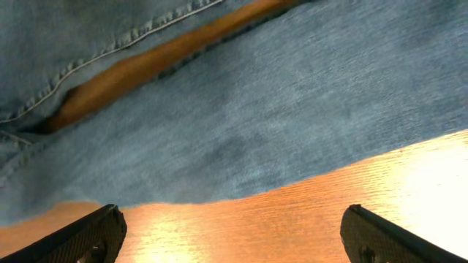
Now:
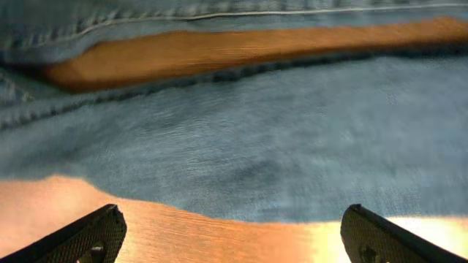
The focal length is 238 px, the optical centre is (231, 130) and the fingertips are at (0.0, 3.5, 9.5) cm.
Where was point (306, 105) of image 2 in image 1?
[243, 76]
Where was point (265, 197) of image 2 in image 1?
[237, 172]
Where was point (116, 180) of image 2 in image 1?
[110, 192]
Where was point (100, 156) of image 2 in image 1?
[88, 173]
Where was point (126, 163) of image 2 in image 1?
[112, 173]
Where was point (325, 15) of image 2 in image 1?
out of view
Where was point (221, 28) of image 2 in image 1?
[154, 43]
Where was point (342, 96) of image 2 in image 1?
[272, 56]
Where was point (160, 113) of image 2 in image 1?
[122, 121]
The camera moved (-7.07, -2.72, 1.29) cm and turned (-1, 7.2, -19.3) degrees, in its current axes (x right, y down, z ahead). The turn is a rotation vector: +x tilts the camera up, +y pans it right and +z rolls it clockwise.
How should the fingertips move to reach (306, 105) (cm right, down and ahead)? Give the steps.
In image 1: (243, 76)
Lens distortion: small
Corrected for the turn = (243, 76) rotated by (1, -7.2, 19.3) degrees = (232, 74)
Parallax in x = 232 - 306 = -74 px
Pixels from centre = 232 - 231 = 1 px
Depth = (focal length × move right - pixels from centre × move ahead) / parallax = (238 × (-7.07) - 1 × 1.29) / (-74) = (-1682.66 - 1.29) / (-74) = -1683.95 / (-74) = 22.8 cm
Right of the camera = (x - centre x) × depth / focal length = (306 - 231) × 22.8 / 238 = 7.2 cm
Down from the camera = (y - centre y) × depth / focal length = (105 - 130) × 22.8 / 238 = -2.4 cm
Offset = (right, down, depth) - fingertips = (7.2, -2.4, 22.8) - (0.0, 3.5, 9.5) = (7.2, -5.9, 13.3) cm
Is that point where the fingertips would close? no
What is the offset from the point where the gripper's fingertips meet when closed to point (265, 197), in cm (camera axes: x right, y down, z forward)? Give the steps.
In image 1: (237, 172)
Lens distortion: small
Corrected for the turn = (237, 172) rotated by (1, -7.2, 19.3) degrees = (194, 163)
Parallax in x = 194 - 265 = -71 px
Pixels from centre = 194 - 231 = -37 px
Depth = (focal length × move right - pixels from centre × move ahead) / parallax = (238 × (-7.07) - (-37) × 1.29) / (-71) = (-1682.66 - (-47.73)) / (-71) = -1634.93 / (-71) = 23.0 cm
Right of the camera = (x - centre x) × depth / focal length = (265 - 231) × 23.0 / 238 = 3.3 cm
Down from the camera = (y - centre y) × depth / focal length = (197 - 130) × 23.0 / 238 = 6.5 cm
Offset = (right, down, depth) - fingertips = (3.3, 6.5, 23.0) - (0.0, 3.5, 9.5) = (3.3, 3.0, 13.5) cm
Is that point where the fingertips would close? no
